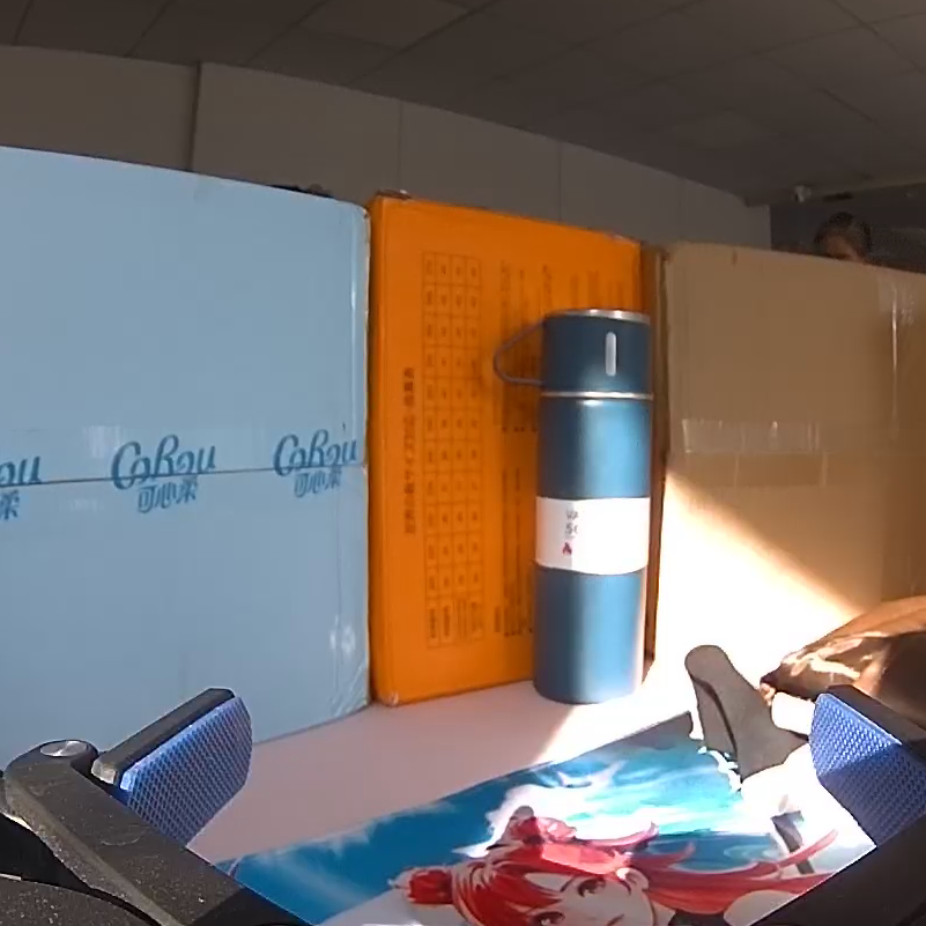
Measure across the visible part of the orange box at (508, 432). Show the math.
True size ≈ 28.0 cm
Edges: (506, 681), (510, 216)
Apparent size = √((510 − 506)² + (681 − 216)²) = 465 px
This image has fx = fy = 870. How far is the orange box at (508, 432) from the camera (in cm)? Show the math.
Depth = focal length × true size ÷ apparent size = 870 × 28.0 ÷ 465 = 52.4 cm
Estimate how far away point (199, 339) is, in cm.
36.7
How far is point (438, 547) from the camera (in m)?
0.485
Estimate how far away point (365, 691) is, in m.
0.464
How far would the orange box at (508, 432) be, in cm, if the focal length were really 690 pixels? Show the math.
Depth = focal length × true size ÷ apparent size = 690 × 28.0 ÷ 465 = 41.5 cm
